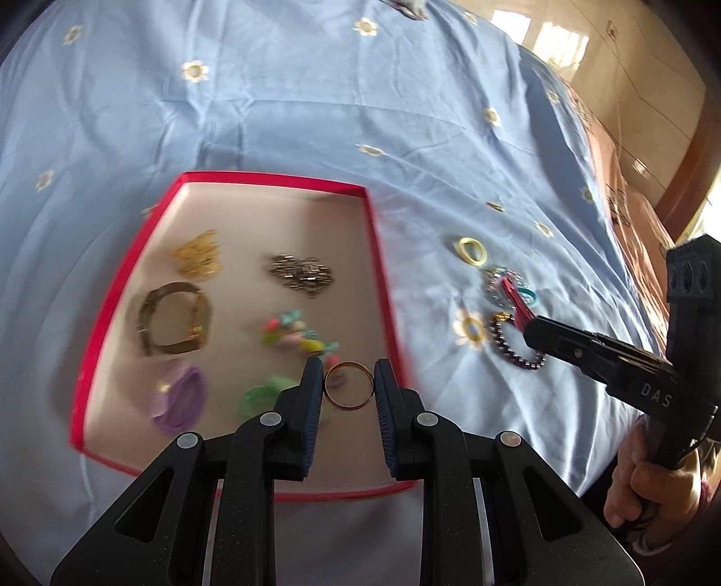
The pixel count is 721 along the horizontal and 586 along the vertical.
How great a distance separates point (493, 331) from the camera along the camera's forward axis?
241 mm

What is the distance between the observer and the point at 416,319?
0.229m

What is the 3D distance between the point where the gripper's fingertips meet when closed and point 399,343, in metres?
0.060

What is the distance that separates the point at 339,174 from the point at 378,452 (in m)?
0.300

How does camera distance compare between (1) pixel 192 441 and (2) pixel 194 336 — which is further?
(2) pixel 194 336

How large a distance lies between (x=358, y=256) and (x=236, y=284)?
11.3cm

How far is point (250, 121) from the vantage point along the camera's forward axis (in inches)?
14.03

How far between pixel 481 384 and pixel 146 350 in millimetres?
255

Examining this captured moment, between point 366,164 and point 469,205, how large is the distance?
0.510 feet

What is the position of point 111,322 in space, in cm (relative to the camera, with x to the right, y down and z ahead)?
(-17.2, 1.9, 14.8)

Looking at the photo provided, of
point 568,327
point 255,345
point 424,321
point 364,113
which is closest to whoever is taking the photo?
point 568,327

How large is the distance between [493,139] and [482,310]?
452mm

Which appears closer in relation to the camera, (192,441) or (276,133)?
(192,441)

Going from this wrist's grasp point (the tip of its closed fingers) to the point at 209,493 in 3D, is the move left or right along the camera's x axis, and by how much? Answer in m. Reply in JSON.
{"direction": "left", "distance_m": 0.039}

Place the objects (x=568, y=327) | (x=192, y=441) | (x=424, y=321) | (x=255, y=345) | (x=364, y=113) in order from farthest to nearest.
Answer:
1. (x=364, y=113)
2. (x=424, y=321)
3. (x=255, y=345)
4. (x=568, y=327)
5. (x=192, y=441)

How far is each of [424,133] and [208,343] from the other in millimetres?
483

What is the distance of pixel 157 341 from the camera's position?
16.4 centimetres

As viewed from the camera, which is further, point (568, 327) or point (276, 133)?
point (276, 133)

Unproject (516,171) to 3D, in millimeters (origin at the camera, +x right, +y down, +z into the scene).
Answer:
(373, -279, 489)

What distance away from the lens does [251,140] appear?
13.62 inches

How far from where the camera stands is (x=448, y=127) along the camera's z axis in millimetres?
445

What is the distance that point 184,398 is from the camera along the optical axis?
0.142 meters

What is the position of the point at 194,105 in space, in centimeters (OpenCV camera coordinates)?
(-23.8, -29.7, 30.6)

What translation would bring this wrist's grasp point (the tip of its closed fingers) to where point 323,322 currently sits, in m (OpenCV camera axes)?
(-0.018, -0.015, 0.079)

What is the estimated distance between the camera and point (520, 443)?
6.1cm

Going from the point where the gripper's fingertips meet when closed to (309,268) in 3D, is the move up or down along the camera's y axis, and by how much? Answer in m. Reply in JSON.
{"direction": "up", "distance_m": 0.058}

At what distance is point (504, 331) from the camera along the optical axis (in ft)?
0.795
